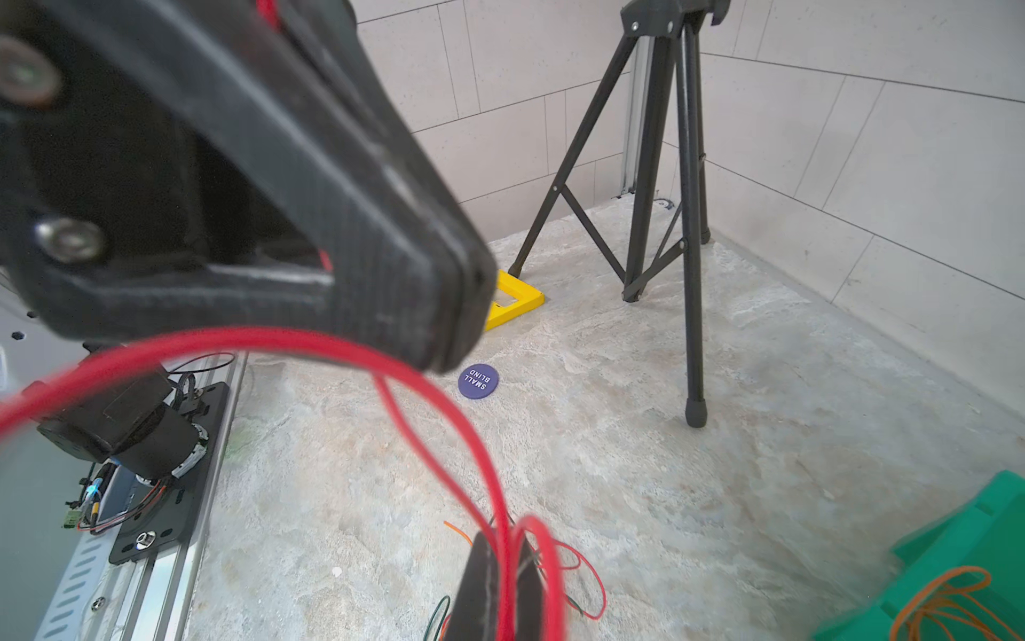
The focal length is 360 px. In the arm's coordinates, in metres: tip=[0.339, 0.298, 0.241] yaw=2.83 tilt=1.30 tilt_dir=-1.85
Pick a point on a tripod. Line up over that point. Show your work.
Tripod: at (670, 21)
Spot straight below the gripper: below the image
Gap right in the image ≈ 0.136 m
Gap up in the image ≈ 0.309 m
Image right, in the arm's axes = (cos(yaw), sin(yaw)) = (cos(2.83), sin(2.83)) = (-0.952, 0.307)
Image up, in the arm's axes = (-sin(yaw), cos(yaw)) = (-0.307, -0.952)
Move = gap right × image right + gap up × image up = 0.136 × (-0.952, 0.307) + 0.309 × (-0.307, -0.952) = (-0.224, -0.252) m
Target = tip + move = (0.339, 0.298) + (-0.224, -0.252) = (0.115, 0.046) m
Length of the move = √((-0.224)² + (-0.252)²) = 0.337 m
Lined up to begin with (within 0.02 m)? 0.337 ≥ 0.02, so no
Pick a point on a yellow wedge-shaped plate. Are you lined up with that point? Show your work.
Yellow wedge-shaped plate: at (528, 297)
Spot straight below the gripper: below the image
Gap right in the image ≈ 0.016 m
Gap up in the image ≈ 0.381 m
Image right, in the arm's axes = (cos(yaw), sin(yaw)) = (cos(2.83), sin(2.83)) = (-0.952, 0.307)
Image up, in the arm's axes = (-sin(yaw), cos(yaw)) = (-0.307, -0.952)
Move = gap right × image right + gap up × image up = 0.016 × (-0.952, 0.307) + 0.381 × (-0.307, -0.952) = (-0.132, -0.358) m
Target = tip + move = (0.339, 0.298) + (-0.132, -0.358) = (0.207, -0.060) m
Length of the move = √((-0.132)² + (-0.358)²) = 0.382 m
Lined up (within 0.02 m)? 0.382 ≥ 0.02, so no
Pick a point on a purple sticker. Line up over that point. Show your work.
Purple sticker: at (478, 379)
Spot straight below the gripper: below the image
Gap right in the image ≈ -0.053 m
Gap up in the image ≈ 0.260 m
Image right, in the arm's axes = (cos(yaw), sin(yaw)) = (cos(2.83), sin(2.83)) = (-0.952, 0.307)
Image up, in the arm's axes = (-sin(yaw), cos(yaw)) = (-0.307, -0.952)
Move = gap right × image right + gap up × image up = -0.053 × (-0.952, 0.307) + 0.260 × (-0.307, -0.952) = (-0.029, -0.264) m
Target = tip + move = (0.339, 0.298) + (-0.029, -0.264) = (0.310, 0.034) m
Length of the move = √((-0.029)² + (-0.264)²) = 0.266 m
Lined up to begin with (within 0.02 m)? 0.266 ≥ 0.02, so no
